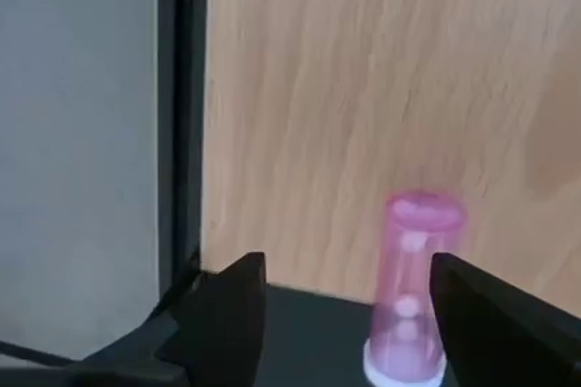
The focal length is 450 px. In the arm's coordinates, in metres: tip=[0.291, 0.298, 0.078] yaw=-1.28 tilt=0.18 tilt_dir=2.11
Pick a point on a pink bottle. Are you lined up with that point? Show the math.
Pink bottle: pixel (415, 291)
Going straight down, the gripper lands at: (367, 221)
Gap right in the image ~ 0.015 m
Gap up in the image ~ -0.022 m
Image right, in the arm's axes = (cos(yaw), sin(yaw)) = (cos(-1.28), sin(-1.28)) = (0.287, -0.958)
Image up, in the arm's axes = (-sin(yaw), cos(yaw)) = (0.958, 0.287)
Move = gap right * image right + gap up * image up = 0.015 * (0.287, -0.958) + (-0.022) * (0.958, 0.287) = (-0.017, -0.021) m
Target = tip + move = (0.291, 0.298) + (-0.017, -0.021) = (0.274, 0.277) m
Distance to move = sqrt((-0.017)**2 + (-0.021)**2) = 0.027 m
Lined up (within 0.02 m)? 0.027 >= 0.02, so no
